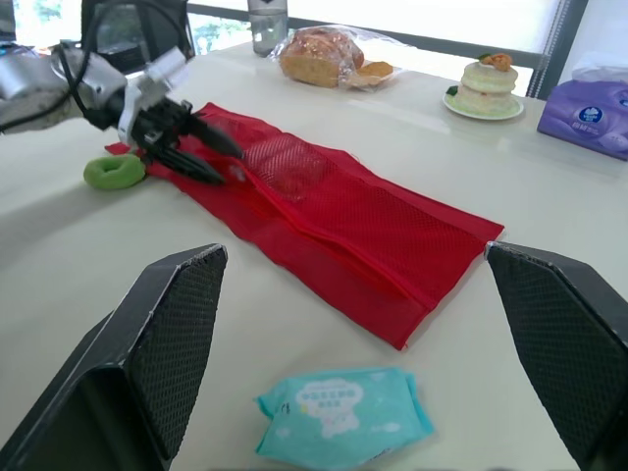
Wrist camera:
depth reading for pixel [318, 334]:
283 millimeters
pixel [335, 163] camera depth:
445 millimeters
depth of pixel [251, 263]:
343 millimeters
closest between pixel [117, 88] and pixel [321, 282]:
pixel [321, 282]
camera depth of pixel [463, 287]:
310 millimeters
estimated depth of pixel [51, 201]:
420 millimeters
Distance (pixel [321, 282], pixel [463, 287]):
117 millimeters
